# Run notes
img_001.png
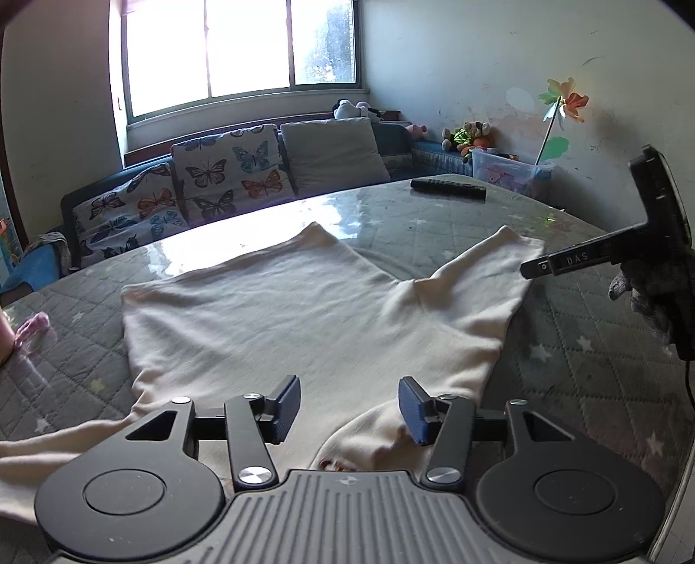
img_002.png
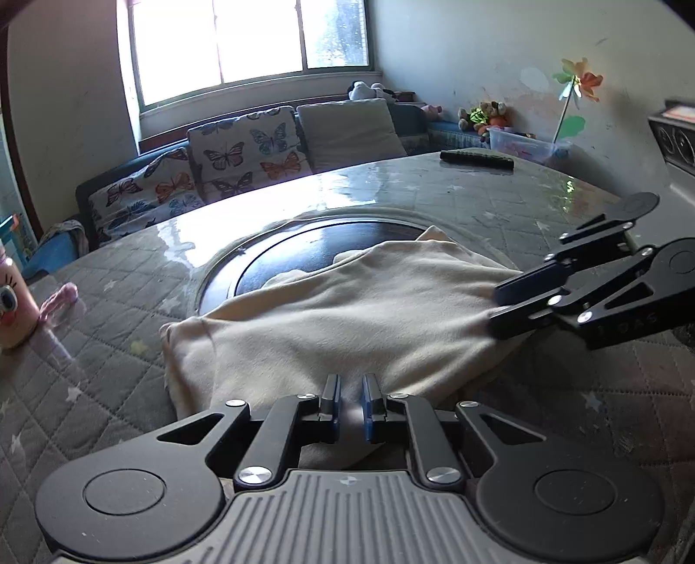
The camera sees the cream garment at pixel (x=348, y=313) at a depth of 21.9 cm.
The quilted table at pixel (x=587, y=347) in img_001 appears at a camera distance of 24.8 cm.
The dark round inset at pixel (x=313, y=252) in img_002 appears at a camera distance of 33.9 cm.
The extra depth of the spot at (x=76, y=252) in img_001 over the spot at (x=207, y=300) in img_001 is 85.7 cm.
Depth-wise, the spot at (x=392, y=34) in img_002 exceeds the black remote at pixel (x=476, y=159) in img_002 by 143.2 cm.
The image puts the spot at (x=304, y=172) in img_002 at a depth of 171.0 cm.
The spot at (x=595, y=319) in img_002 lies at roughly 11.8 cm from the camera.
